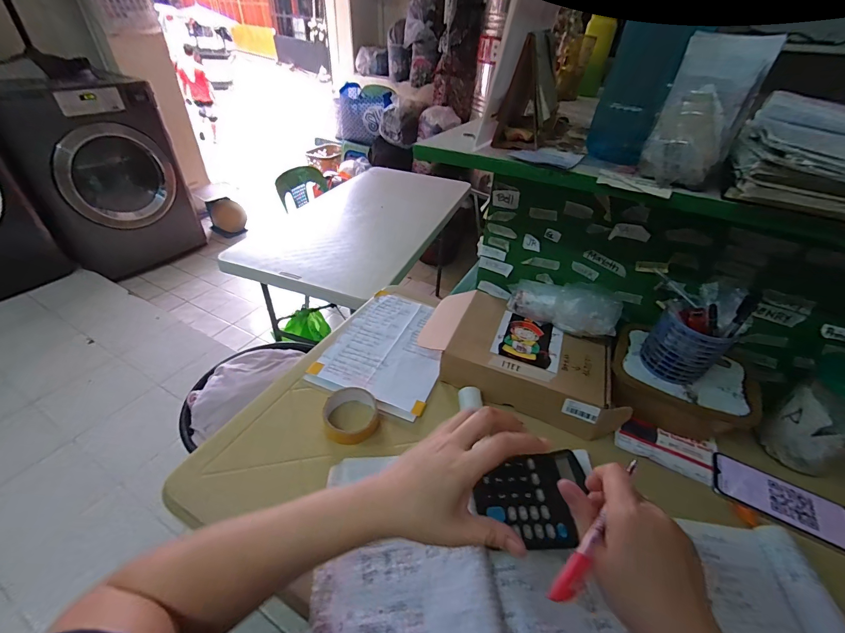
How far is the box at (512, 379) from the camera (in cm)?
64.0
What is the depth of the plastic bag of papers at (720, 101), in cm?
39.5
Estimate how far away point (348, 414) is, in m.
0.551
